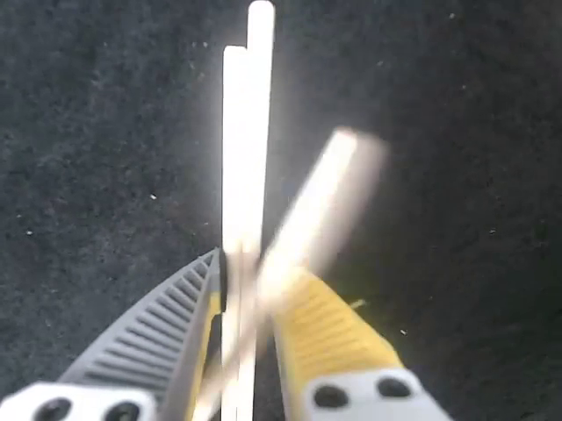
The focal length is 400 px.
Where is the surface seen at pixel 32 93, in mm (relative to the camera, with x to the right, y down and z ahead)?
(-59, -28, 99)

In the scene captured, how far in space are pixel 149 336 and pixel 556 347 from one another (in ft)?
0.48

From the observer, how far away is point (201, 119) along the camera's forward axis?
104mm

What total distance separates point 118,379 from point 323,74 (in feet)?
0.27

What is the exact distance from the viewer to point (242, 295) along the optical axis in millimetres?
120

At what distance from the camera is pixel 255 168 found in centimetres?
10.9

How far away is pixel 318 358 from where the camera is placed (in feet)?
0.28

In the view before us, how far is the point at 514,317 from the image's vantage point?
0.456 ft

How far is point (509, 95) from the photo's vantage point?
106 mm

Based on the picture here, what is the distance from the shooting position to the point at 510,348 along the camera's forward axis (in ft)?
0.48

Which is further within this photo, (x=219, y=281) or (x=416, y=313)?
(x=416, y=313)

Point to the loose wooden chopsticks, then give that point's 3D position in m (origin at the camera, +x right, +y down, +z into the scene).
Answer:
[244, 158], at (-0.007, -0.013, 0.108)

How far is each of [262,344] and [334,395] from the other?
0.187ft

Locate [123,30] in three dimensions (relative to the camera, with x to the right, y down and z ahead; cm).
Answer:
(-3.5, -4.1, 9.4)

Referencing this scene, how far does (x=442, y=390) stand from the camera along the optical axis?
0.500 ft

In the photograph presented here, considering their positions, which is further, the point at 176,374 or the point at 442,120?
the point at 442,120

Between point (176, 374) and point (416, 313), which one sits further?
point (416, 313)

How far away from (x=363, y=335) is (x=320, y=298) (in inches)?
0.67
